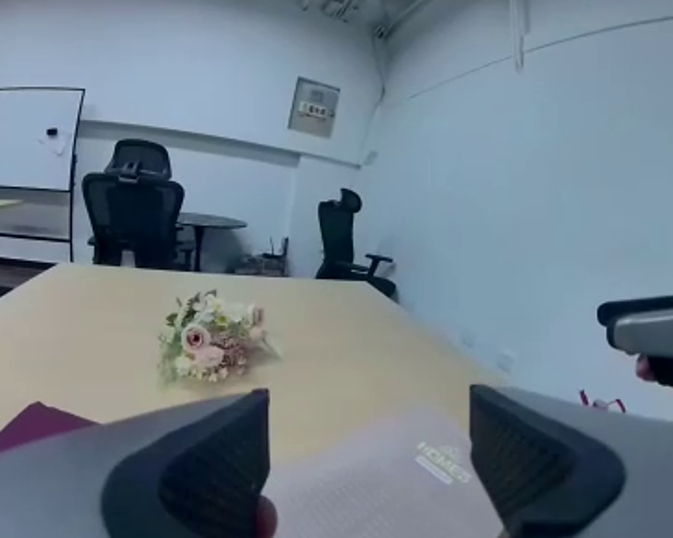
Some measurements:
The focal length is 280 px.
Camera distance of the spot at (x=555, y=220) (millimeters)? About 1064 mm from the camera.
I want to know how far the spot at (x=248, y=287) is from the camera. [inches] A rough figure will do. Its depth is about 31 in.
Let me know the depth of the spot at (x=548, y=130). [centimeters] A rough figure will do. The depth is 107 cm.
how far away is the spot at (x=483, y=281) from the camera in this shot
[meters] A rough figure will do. About 1.48 m from the camera.
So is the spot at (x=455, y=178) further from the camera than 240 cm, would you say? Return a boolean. False
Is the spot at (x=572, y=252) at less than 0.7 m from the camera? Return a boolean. False
